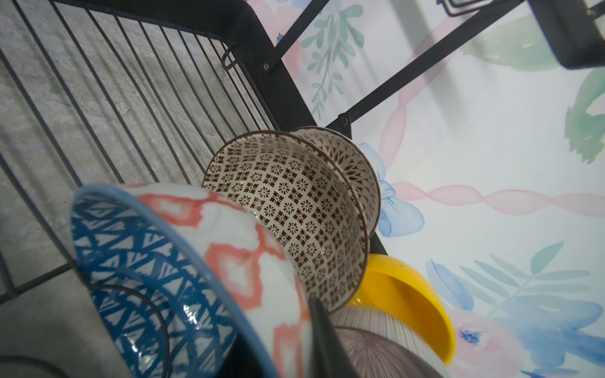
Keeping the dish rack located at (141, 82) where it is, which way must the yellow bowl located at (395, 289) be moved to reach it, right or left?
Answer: left
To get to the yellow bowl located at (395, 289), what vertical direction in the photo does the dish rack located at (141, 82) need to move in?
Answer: down
